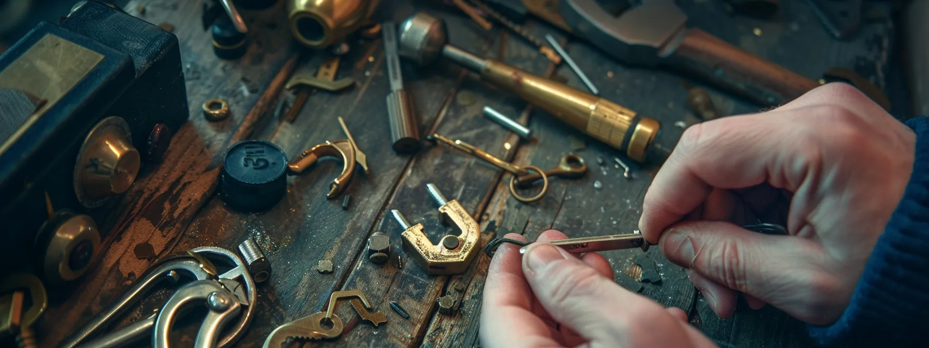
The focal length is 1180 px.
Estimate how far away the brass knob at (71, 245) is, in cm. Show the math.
Endpoints: (85, 214), (57, 283)
True size ≈ 3.3 cm
Apparent size = √((85 − 57)² + (283 − 214)²) = 74 px
Distance = focal length × true size / apparent size = 1180 × 3.3 / 74 = 52.6 cm
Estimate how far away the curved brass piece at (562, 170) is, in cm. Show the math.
Endpoints: (516, 177), (587, 164)
True size ≈ 3.7 cm
Apparent size = √((587 − 516)² + (177 − 164)²) = 72 px
Distance = focal length × true size / apparent size = 1180 × 3.7 / 72 = 60.6 cm
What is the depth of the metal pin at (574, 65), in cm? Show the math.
Endpoints: (545, 34), (598, 95)
True size ≈ 4.6 cm
Apparent size = √((598 − 545)² + (95 − 34)²) = 81 px
Distance = focal length × true size / apparent size = 1180 × 4.6 / 81 = 67.0 cm
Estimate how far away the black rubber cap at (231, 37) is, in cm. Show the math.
Endpoints: (225, 14), (225, 59)
True size ≈ 2.4 cm
Apparent size = 59 − 14 = 45 px
Distance = focal length × true size / apparent size = 1180 × 2.4 / 45 = 62.9 cm
